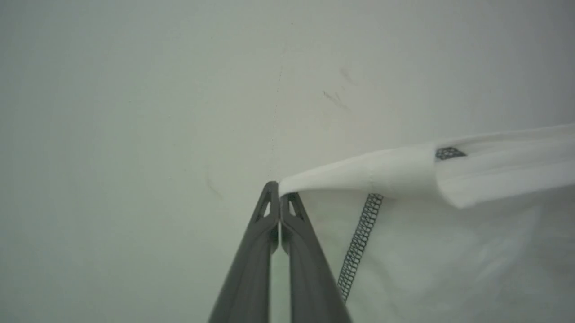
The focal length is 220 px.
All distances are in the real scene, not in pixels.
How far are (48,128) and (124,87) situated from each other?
0.087 m

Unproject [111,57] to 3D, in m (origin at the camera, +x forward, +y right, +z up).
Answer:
(0.192, -0.152, 0.087)

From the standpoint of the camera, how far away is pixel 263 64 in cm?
20.0

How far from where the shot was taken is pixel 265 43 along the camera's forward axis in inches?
7.78

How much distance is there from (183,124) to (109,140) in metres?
0.070

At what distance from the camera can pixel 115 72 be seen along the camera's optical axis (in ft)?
0.642

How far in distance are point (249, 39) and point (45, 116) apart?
204mm

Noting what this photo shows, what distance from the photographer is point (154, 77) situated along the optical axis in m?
0.199

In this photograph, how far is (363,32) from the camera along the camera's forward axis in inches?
7.59

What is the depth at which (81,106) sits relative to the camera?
20.1 cm

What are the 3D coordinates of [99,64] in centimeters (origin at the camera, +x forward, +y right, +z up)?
(19.3, -16.4, 8.1)

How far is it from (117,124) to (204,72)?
9.3 cm

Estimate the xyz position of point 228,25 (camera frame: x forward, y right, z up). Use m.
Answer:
(0.193, -0.049, 0.113)

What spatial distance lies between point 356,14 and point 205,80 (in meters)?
0.145

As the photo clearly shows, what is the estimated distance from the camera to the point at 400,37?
0.194 metres

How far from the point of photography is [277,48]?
198 millimetres

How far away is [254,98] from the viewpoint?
20.3cm

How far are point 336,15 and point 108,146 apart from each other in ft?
0.769
